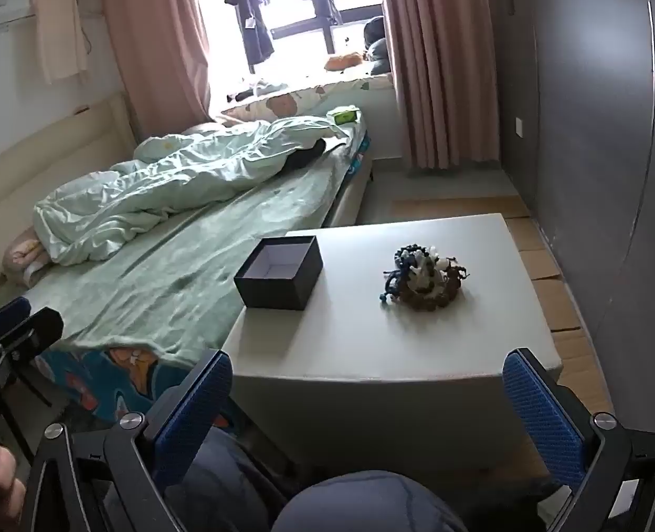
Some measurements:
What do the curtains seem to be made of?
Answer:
They seem to be made of fabric.
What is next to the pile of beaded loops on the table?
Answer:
An open, dark, square box is on the table to the left of the pile.
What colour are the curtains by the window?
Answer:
The curtains are a dusty pink.
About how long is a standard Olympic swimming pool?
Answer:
An Olympic swimming pool is 50 metres long.
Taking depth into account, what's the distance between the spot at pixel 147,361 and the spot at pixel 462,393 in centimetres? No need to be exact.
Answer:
approximately 47cm
